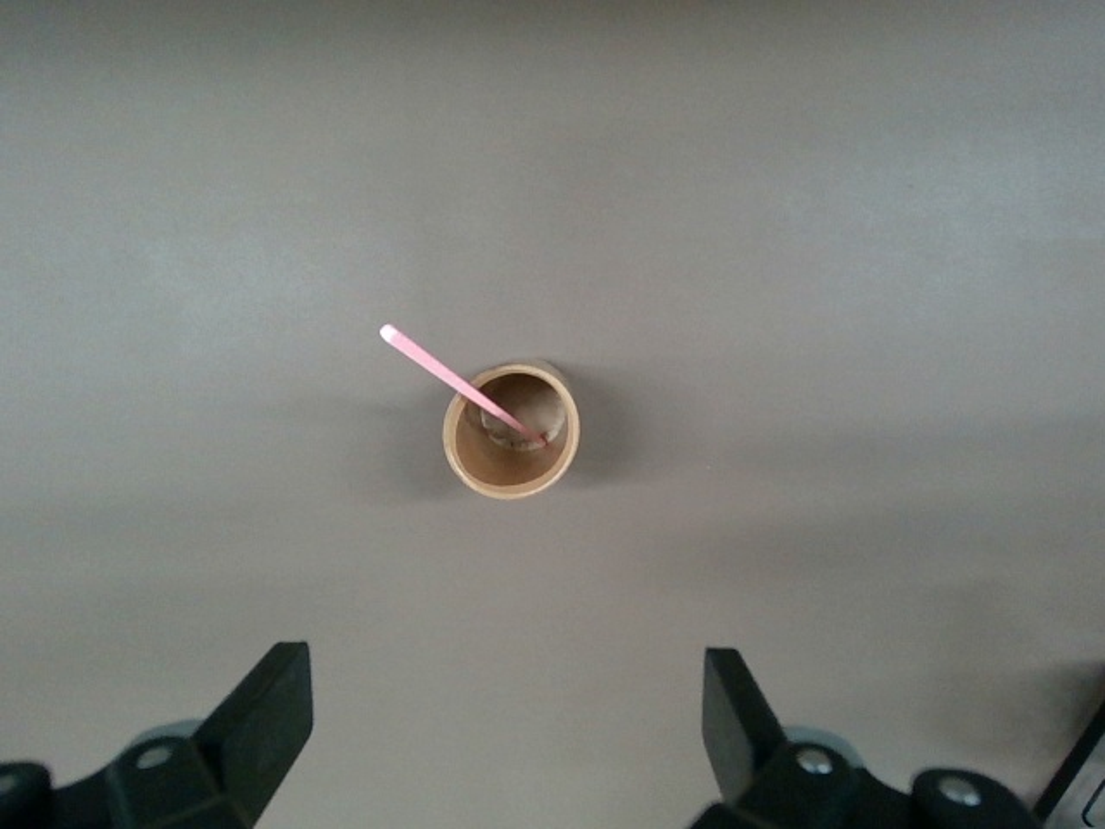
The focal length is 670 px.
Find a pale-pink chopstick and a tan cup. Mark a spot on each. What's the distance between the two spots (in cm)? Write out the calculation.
Pale-pink chopstick: at (442, 370), depth ≈ 36.7 cm
Tan cup: at (492, 458), depth ≈ 46.8 cm
Difference in the image plane ≈ 5.7 cm
Depth difference = 46.8 - 36.7 = 10.1 cm
Straight-line distance = sqrt(difference in the image plane^2 + depth difference^2) = sqrt(5.7^2 + 10.1^2) = 11.6 cm
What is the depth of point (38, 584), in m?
0.55
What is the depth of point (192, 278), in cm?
51.2
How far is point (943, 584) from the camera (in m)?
0.54
